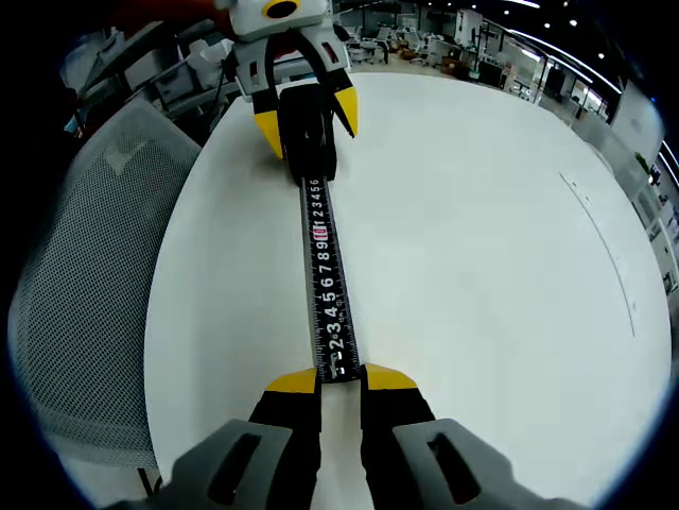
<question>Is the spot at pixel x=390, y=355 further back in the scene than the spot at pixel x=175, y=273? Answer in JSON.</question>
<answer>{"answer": false}</answer>
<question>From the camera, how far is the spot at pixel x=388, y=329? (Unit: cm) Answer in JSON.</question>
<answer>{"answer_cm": 13.5}</answer>
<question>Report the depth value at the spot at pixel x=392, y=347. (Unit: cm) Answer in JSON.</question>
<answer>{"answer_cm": 13.0}</answer>
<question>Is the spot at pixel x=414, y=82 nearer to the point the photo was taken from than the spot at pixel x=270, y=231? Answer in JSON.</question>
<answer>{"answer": false}</answer>
